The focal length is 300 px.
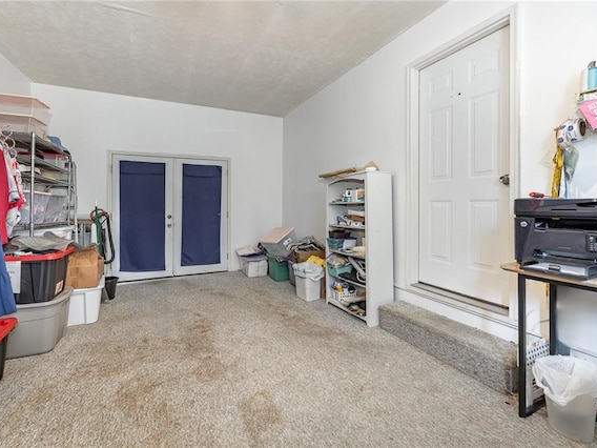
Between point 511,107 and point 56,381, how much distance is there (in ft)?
11.5

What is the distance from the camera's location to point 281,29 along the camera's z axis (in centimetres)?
280

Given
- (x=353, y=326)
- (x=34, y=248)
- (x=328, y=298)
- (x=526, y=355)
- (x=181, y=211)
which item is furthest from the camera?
(x=181, y=211)

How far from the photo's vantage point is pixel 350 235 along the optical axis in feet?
11.6

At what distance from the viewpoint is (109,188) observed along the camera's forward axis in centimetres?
431

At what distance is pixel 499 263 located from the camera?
2237 mm

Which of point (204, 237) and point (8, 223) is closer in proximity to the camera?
point (8, 223)

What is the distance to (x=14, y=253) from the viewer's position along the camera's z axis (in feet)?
7.03

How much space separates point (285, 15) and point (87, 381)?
3180 mm

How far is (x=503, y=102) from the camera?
2.20m

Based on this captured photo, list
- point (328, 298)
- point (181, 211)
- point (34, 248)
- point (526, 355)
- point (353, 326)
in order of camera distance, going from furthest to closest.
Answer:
1. point (181, 211)
2. point (328, 298)
3. point (353, 326)
4. point (34, 248)
5. point (526, 355)

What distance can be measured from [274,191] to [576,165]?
4297 mm

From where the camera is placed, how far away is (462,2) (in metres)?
2.37

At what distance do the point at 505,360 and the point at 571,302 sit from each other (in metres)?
0.51

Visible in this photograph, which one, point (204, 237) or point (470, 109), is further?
point (204, 237)

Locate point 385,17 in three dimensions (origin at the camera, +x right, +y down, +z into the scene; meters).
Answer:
(0.77, -1.83, 2.65)

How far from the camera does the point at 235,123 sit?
16.9 ft

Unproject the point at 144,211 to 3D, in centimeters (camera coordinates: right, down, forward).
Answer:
(-241, -19, 455)

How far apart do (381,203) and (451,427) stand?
6.09 ft

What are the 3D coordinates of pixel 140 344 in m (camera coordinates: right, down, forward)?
(-1.32, 1.00, 2.42)

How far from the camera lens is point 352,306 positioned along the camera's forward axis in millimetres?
3147

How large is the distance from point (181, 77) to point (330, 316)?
348 cm

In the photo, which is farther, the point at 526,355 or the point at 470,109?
the point at 470,109
